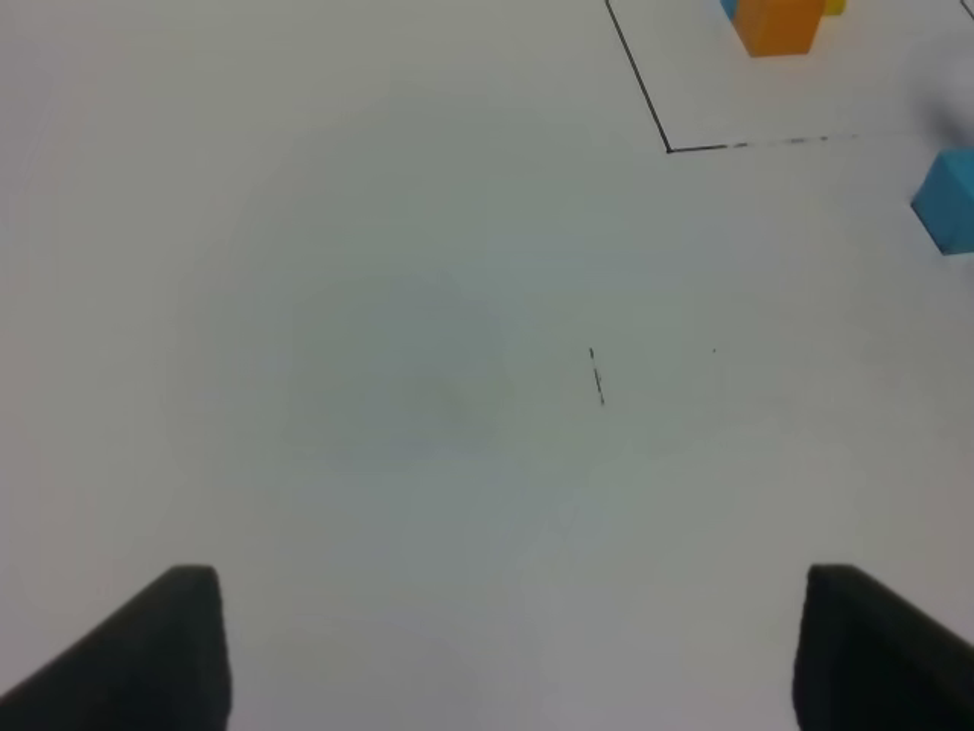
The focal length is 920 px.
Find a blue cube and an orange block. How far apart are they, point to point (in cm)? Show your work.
Blue cube: pixel (945, 198), depth: about 48.6 cm
Orange block: pixel (772, 26), depth: about 57.5 cm
Gap in the image plane: about 13.8 cm
Depth gap = 57.5 - 48.6 = 8.9 cm
Total distance = sqrt(gap in the image plane^2 + depth gap^2) = sqrt(13.8^2 + 8.9^2) = 16.4 cm
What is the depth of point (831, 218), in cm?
50.8
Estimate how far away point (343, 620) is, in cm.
36.4
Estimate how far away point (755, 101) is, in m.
0.566
